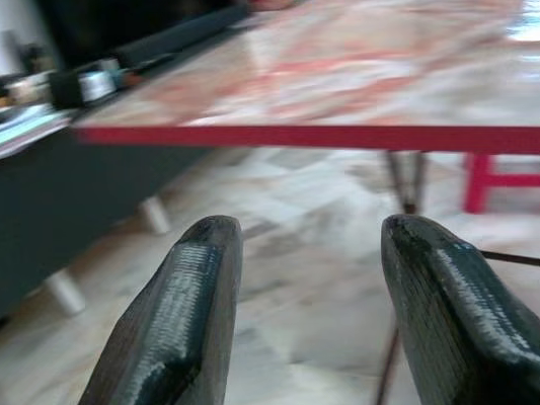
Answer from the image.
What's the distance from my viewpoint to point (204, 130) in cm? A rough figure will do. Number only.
34
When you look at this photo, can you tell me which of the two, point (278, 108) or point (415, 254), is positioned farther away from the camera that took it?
point (278, 108)
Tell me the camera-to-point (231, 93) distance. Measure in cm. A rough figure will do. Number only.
40
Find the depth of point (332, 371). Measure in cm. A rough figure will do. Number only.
89
